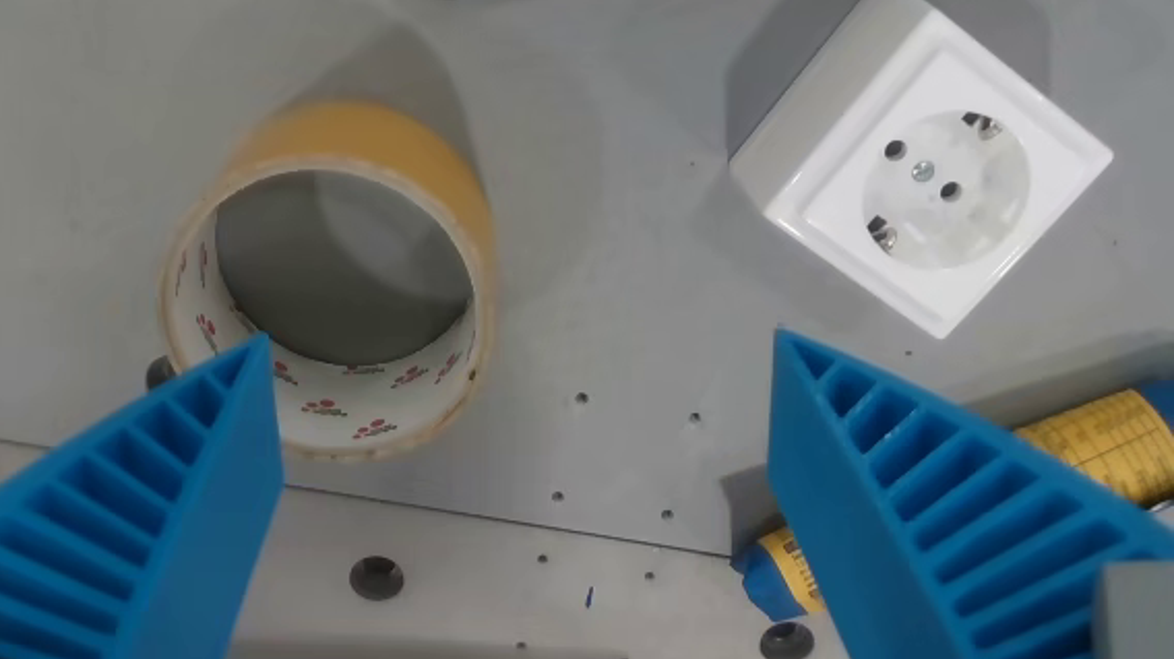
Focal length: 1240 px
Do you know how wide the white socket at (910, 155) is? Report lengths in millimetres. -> Around 75 mm.
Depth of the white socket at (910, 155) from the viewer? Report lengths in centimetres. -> Around 31.9 cm.
